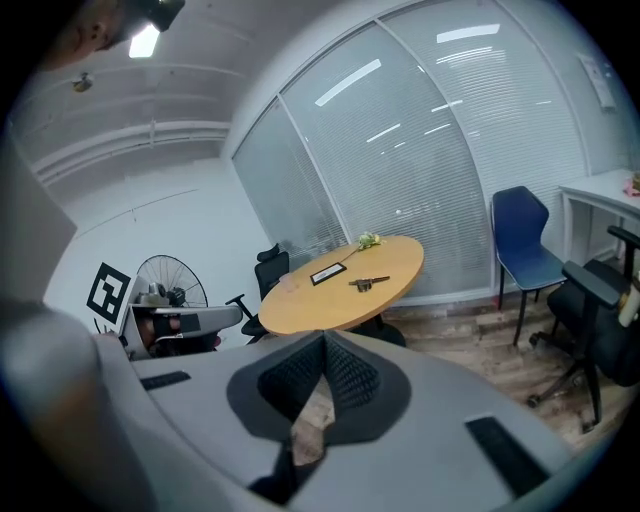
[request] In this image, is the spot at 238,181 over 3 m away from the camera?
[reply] No.
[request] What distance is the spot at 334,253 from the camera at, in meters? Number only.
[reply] 1.23
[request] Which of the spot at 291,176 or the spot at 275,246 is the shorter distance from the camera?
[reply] spot at 291,176
